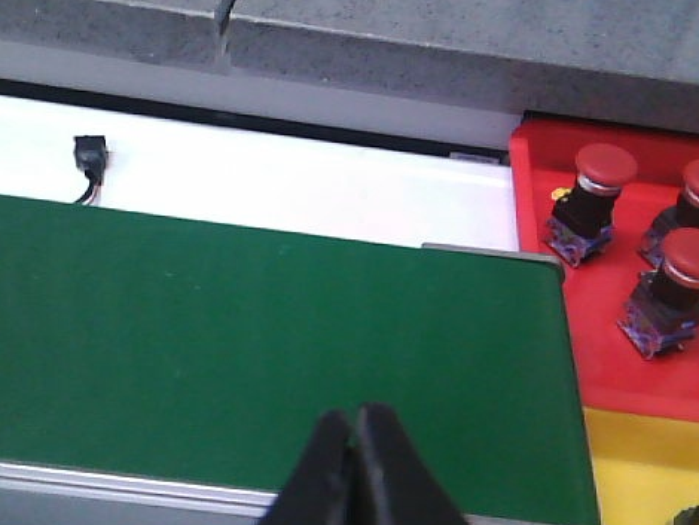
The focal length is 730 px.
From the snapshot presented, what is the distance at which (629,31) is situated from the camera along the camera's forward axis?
0.539 metres

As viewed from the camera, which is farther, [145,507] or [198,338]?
[198,338]

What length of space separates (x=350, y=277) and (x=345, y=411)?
0.080 meters

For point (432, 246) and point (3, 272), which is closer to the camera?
point (3, 272)

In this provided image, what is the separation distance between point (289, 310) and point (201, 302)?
43 mm

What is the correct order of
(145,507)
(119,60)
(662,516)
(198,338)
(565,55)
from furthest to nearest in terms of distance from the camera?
(119,60), (565,55), (662,516), (198,338), (145,507)

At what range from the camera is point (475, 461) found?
1.026 ft

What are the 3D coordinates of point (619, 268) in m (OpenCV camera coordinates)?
(0.183, 0.004, 0.497)

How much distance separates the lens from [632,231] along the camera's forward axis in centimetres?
52.5

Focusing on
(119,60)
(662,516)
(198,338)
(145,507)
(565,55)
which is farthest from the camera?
(119,60)

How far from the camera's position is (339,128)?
578mm

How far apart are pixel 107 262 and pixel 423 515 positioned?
32.1 cm

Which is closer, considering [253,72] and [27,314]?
[27,314]

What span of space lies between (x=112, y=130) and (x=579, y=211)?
1.134ft

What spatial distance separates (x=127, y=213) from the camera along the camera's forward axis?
39.7 centimetres

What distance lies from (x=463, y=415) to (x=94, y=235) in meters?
0.210

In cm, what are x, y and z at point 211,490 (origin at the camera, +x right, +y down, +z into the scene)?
(-5.5, 9.2, 29.6)

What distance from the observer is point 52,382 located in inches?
12.66

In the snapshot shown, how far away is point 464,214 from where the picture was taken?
52.8cm

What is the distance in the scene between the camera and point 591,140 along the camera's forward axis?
542mm

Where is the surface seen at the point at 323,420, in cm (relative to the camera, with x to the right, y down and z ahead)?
(-0.4, 2.3, 10.5)

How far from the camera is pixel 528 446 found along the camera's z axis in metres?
0.320

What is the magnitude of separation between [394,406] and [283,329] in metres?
0.067
